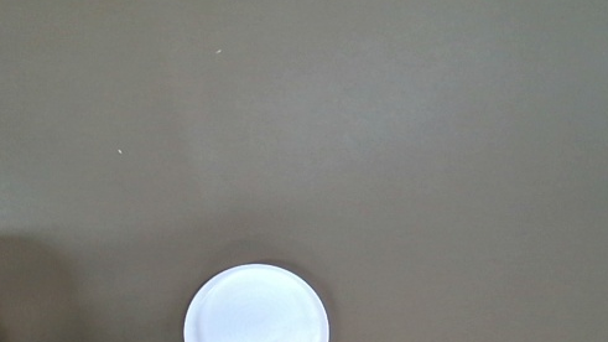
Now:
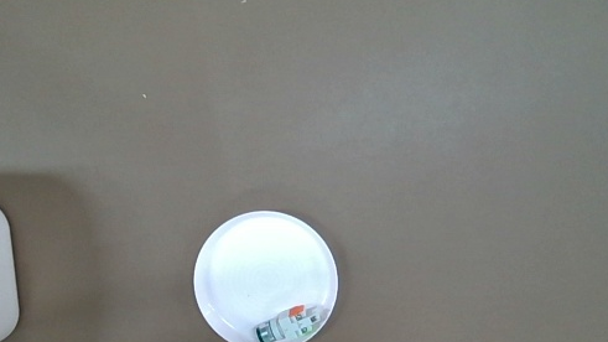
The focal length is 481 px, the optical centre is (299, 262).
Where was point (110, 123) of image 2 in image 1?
[85, 180]
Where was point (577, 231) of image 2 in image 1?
[556, 263]
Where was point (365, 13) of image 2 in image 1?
[343, 59]
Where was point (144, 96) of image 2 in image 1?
[119, 151]
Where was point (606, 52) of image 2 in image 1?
[577, 92]
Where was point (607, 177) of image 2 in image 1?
[582, 211]
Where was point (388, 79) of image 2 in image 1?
[369, 125]
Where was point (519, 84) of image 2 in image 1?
[497, 126]
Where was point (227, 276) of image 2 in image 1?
[217, 328]
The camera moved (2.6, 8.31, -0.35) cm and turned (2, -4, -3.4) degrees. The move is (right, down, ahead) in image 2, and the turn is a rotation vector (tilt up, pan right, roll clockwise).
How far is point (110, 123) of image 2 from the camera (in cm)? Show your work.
In image 1: (85, 180)
Lens distortion: small
With the camera's turn undone = (85, 180) rotated by (-2, 4, 3.4) degrees = (130, 188)
Disparity in y = 188 − 123 = 65 px
Pixels from centre = 188 − 262 = -74 px
Depth = (focal length × move down − pixels from centre × move ahead) ÷ disparity = (481 × 8.31 − (-74) × (-0.35)) ÷ 65 = (3997.11 − 25.9) ÷ 65 = 3971.21 ÷ 65 = 61.1 cm
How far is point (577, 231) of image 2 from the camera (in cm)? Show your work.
In image 1: (556, 263)
Lens distortion: small
With the camera's turn undone = (556, 263) rotated by (-2, 4, 3.4) degrees = (600, 297)
Disparity in y = 297 − 231 = 66 px
Pixels from centre = 297 − 262 = 35 px
Depth = (focal length × move down − pixels from centre × move ahead) ÷ disparity = (481 × 8.31 − 35 × (-0.35)) ÷ 66 = (3997.11 − (-12.25)) ÷ 66 = 4009.36 ÷ 66 = 60.7 cm
